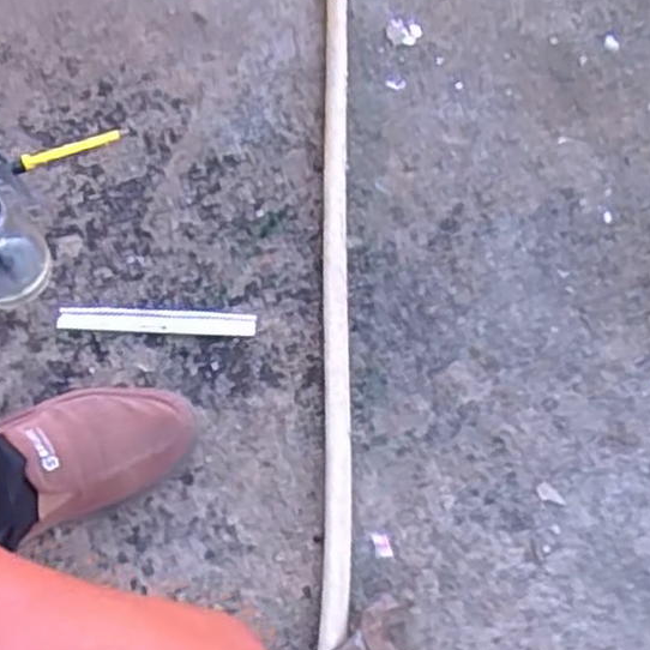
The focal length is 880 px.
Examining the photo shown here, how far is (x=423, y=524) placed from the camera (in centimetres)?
71.6

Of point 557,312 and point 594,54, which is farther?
point 594,54

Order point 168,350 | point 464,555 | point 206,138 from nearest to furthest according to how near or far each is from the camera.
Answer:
point 464,555, point 168,350, point 206,138

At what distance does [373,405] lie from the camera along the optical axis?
760 millimetres

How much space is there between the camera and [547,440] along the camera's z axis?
2.435 ft

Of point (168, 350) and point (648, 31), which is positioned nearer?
point (168, 350)

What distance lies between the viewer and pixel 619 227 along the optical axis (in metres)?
0.81

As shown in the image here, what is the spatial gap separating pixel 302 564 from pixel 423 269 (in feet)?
0.94

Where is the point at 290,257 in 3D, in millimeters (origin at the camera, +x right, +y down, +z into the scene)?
(-32, -62, 816)

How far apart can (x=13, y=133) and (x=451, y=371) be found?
0.50 meters

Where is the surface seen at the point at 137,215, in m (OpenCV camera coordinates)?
(-0.179, -0.104, 0.841)

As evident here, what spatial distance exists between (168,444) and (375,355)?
200 mm

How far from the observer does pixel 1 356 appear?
0.78 metres

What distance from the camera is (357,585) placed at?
693 millimetres

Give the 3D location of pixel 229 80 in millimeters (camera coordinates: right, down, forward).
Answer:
(-96, -244, 895)

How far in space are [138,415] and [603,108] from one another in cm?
52.3

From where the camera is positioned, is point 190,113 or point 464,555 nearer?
point 464,555

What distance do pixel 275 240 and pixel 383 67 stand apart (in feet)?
0.70

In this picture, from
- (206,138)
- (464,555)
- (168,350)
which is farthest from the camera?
(206,138)

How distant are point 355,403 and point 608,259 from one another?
0.865 feet

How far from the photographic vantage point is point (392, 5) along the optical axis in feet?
2.99

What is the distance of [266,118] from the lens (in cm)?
87.6

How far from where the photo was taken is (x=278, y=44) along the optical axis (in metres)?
0.91
